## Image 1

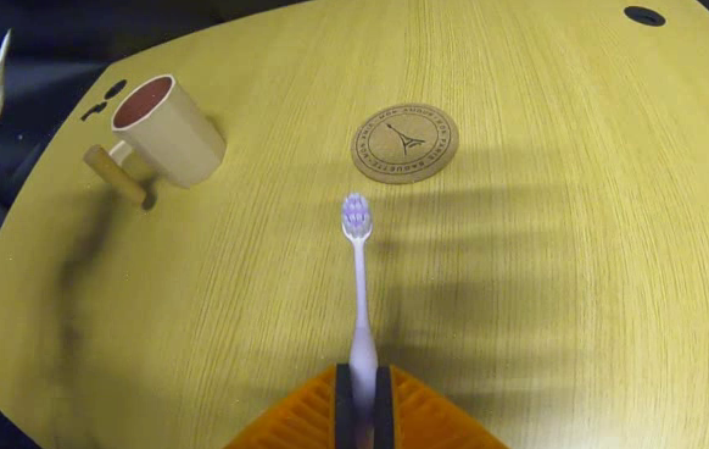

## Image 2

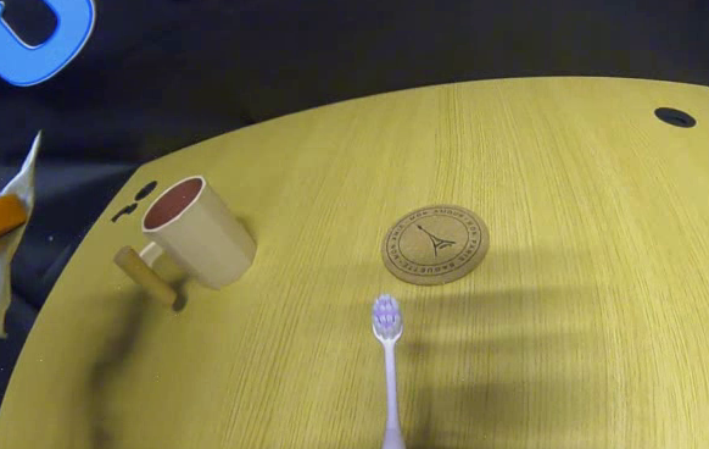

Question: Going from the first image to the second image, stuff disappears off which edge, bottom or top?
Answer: bottom

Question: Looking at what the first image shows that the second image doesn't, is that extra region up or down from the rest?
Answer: down

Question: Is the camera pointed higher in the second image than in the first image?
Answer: yes

